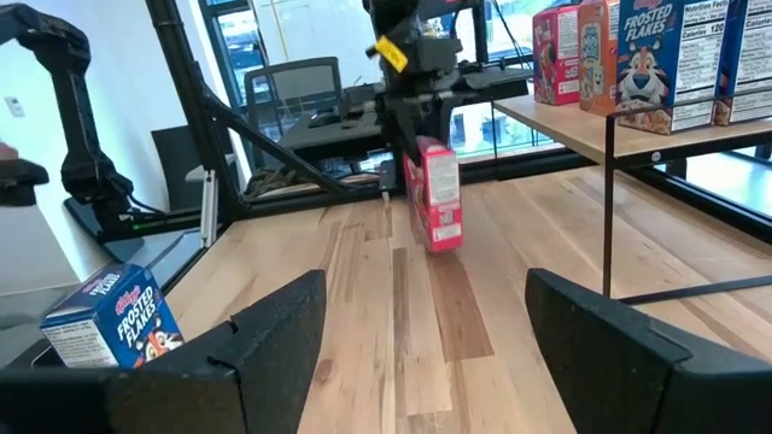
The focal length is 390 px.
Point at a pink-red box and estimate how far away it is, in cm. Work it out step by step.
Location: (432, 179)
Opposite edges: (428, 138), (439, 251)
Span in the image = sqrt((439 - 428)^2 + (251 - 138)^2) = 114 px
True span ≈ 13.5 cm
Distance = focal length * true span / span in the image = 390 * 13.5 / 114 = 46.2 cm
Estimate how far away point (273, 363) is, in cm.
7.1
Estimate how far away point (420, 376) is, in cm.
33.0
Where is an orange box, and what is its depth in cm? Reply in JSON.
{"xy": [596, 18], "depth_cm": 42.1}
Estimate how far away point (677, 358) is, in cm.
5.9
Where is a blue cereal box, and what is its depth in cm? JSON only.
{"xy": [109, 327], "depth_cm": 28.2}
